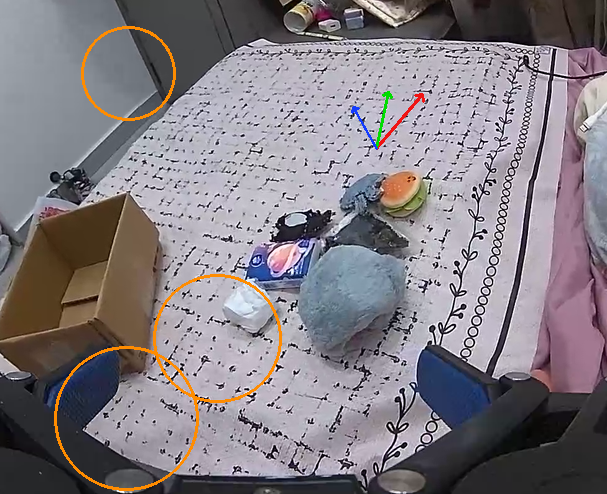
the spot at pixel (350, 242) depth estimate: 47 cm
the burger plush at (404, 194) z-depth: 47 cm
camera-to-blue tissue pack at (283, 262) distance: 47 cm
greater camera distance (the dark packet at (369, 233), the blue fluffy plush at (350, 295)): the dark packet
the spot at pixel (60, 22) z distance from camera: 144 cm
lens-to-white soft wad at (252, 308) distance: 44 cm
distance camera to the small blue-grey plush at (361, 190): 51 cm
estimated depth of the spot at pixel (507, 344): 38 cm
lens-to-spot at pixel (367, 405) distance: 37 cm
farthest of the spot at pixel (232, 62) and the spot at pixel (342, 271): the spot at pixel (232, 62)
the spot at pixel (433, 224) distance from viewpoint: 48 cm
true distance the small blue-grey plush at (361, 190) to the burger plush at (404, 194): 5 cm
